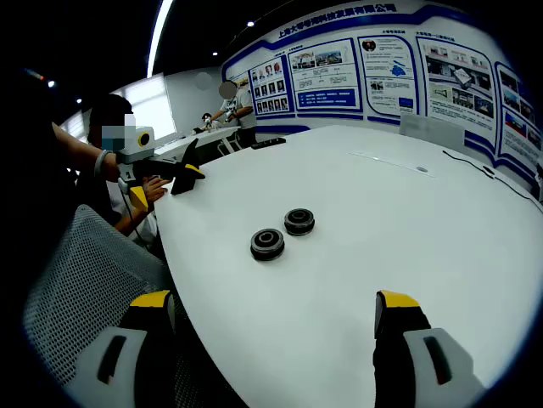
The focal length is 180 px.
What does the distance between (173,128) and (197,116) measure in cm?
66.3

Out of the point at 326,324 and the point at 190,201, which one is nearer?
the point at 326,324

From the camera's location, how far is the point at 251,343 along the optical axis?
129 mm

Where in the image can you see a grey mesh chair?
[85,289]

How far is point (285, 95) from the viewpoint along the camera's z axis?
2.656 metres

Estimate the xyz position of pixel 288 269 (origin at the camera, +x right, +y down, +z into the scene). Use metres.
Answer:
(0.016, 0.070, 0.200)

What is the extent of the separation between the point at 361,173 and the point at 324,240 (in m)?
0.248

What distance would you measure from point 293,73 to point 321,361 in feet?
10.410

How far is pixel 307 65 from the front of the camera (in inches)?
79.15

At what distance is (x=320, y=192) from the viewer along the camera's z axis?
0.343m

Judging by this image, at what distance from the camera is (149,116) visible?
3.088 meters

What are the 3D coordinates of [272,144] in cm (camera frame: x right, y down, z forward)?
(-1.0, -29.3, 76.4)

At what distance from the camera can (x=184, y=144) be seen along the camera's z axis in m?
1.727

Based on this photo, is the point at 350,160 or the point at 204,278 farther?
the point at 350,160

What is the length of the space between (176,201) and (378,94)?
7.562 feet

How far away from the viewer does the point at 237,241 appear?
25.5cm

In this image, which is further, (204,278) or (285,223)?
(285,223)

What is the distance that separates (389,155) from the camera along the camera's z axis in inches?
19.66
